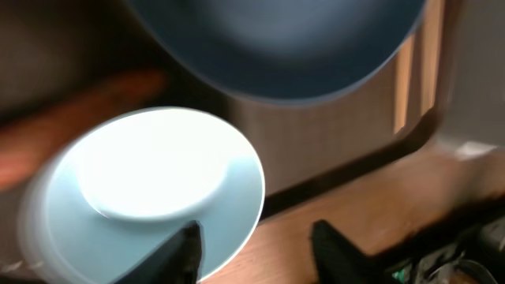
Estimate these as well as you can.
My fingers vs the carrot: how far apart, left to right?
The arm's lateral step to align the jaws with the carrot is 0.116 m to the left.

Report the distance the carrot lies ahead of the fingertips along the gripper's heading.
The carrot lies ahead of the gripper tips, along the gripper axis, by 0.050 m.

